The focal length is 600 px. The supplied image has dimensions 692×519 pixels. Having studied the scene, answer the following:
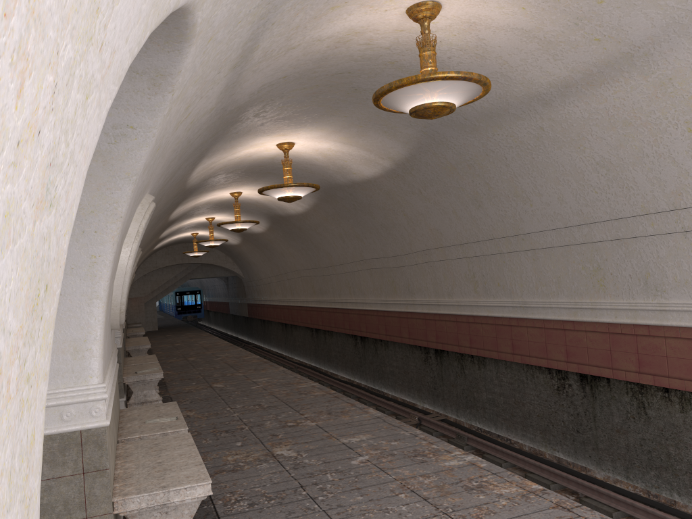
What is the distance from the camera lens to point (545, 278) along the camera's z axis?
8.23 metres

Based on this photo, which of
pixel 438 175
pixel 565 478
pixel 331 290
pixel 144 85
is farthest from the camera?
pixel 331 290

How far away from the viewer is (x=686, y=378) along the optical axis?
627 cm

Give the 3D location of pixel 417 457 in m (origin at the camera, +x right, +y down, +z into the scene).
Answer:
(0.69, 1.89, 5.72)

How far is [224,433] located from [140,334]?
48.0 feet

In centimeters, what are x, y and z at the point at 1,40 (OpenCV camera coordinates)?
(-27, -17, 48)

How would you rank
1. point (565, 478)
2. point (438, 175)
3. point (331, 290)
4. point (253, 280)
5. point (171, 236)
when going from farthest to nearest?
point (253, 280), point (171, 236), point (331, 290), point (438, 175), point (565, 478)

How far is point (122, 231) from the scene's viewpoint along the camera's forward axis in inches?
156

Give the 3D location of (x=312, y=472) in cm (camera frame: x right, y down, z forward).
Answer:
(-31, 196, 551)

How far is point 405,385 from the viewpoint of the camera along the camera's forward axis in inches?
513

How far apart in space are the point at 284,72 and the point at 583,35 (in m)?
2.75

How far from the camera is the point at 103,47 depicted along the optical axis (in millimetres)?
1041

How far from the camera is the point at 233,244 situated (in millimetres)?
24733

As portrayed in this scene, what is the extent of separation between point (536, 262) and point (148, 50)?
6.72m

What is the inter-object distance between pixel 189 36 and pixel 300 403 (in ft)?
22.5

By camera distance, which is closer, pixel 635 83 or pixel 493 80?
pixel 635 83

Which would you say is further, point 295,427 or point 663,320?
point 295,427

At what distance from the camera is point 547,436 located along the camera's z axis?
8607 millimetres

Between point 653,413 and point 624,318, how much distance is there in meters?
1.11

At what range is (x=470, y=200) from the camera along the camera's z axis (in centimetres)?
904

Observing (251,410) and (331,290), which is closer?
(251,410)

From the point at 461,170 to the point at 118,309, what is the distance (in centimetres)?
541

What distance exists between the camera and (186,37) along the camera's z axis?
2.60m
